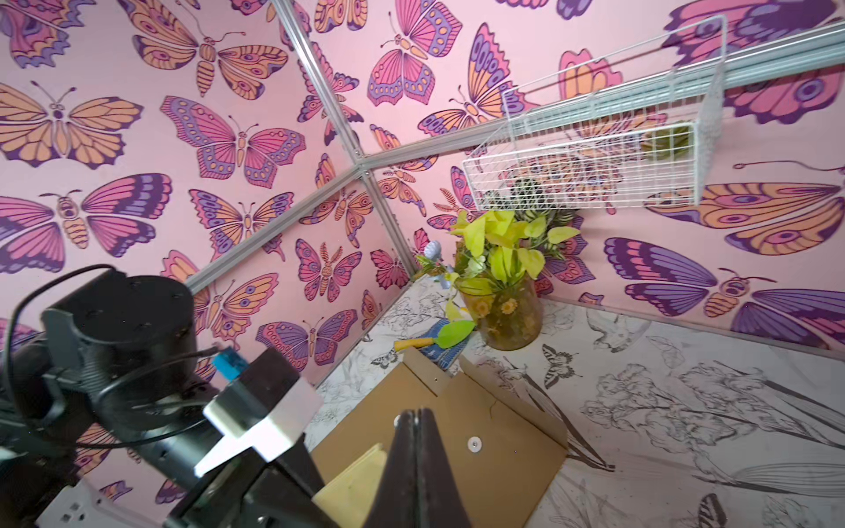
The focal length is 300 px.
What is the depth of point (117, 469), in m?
0.621
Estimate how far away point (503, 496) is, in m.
0.451
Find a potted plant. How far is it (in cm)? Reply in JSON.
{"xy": [506, 243], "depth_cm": 50.4}
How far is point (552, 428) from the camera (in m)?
0.479
